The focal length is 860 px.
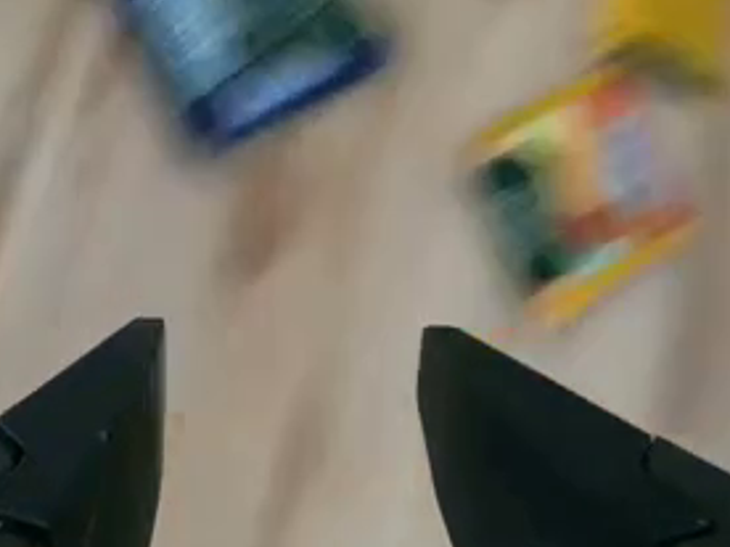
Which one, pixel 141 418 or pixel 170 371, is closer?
pixel 141 418

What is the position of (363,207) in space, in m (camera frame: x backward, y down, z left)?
(-0.254, -0.020, 0.001)

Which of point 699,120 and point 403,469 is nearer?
point 403,469

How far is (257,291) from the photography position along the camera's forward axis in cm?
23.5

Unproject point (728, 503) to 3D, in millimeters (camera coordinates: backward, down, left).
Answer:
(-70, 17, -27)

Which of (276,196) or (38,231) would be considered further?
(276,196)

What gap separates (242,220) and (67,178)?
0.049 metres

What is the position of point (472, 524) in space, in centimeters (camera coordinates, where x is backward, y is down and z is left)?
(-9.5, 2.6, -1.1)

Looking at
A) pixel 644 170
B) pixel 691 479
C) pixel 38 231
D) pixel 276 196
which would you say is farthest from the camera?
pixel 644 170

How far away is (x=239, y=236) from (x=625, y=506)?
0.575ft

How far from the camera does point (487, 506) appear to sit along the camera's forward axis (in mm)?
92

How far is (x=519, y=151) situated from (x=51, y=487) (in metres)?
0.240

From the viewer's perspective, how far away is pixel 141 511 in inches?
3.41

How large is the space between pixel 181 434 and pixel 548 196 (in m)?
0.143

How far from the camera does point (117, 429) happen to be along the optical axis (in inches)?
2.90

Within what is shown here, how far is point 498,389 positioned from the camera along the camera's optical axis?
0.297 ft

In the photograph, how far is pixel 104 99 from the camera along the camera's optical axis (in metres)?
0.216

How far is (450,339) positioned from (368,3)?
0.589ft

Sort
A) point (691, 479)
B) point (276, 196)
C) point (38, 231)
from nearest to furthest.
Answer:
point (691, 479), point (38, 231), point (276, 196)

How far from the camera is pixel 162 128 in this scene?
224 millimetres

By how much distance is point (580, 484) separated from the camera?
74 mm

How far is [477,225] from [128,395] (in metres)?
0.205

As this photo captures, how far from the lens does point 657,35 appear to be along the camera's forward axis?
316 millimetres
